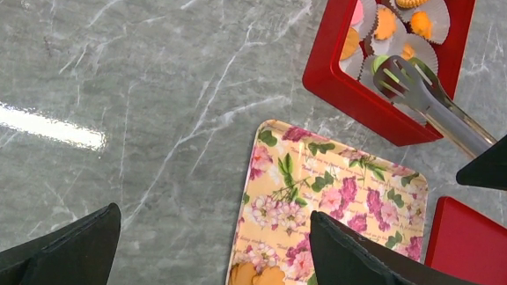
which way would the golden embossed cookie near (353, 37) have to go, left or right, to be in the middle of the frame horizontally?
left
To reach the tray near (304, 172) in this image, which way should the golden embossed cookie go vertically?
down
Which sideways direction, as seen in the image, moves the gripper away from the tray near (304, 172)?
left
